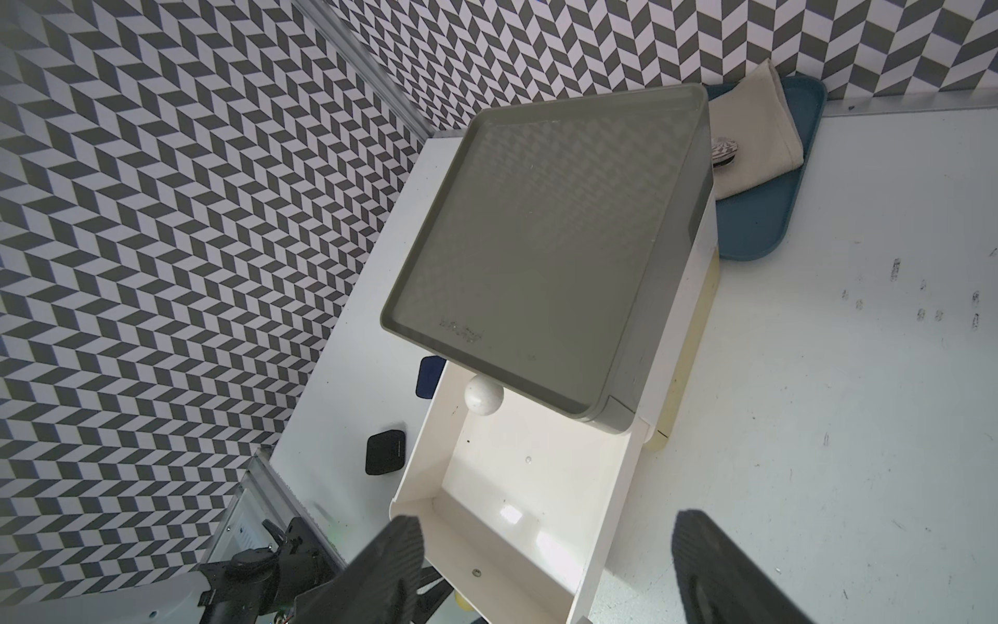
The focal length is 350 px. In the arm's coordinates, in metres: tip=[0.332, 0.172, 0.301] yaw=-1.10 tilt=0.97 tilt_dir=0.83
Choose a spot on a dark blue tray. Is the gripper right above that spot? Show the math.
Dark blue tray: pixel (767, 226)
Spot straight below the gripper: (666, 506)
Gap right in the picture ≈ 0.139 m
Gap up in the picture ≈ 0.250 m
Picture right, in the arm's axes = (cos(yaw), sin(yaw)) = (cos(-1.10), sin(-1.10)) = (0.454, -0.891)
Picture up, in the arm's axes = (-sin(yaw), cos(yaw)) = (0.891, 0.454)
Move = gap right × picture right + gap up × picture up = 0.139 × (0.454, -0.891) + 0.250 × (0.891, 0.454) = (0.286, -0.010) m
New position = tip + move = (0.332, 0.172) + (0.286, -0.010) = (0.618, 0.162) m
Distance to move = √(0.286² + (-0.010)²) = 0.286 m
Lined up (within 0.02 m)? 0.286 ≥ 0.02, so no
